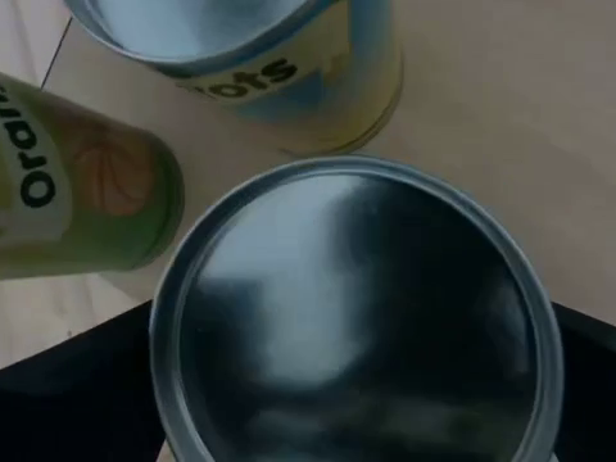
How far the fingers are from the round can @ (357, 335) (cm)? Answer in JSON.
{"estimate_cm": 3.1}
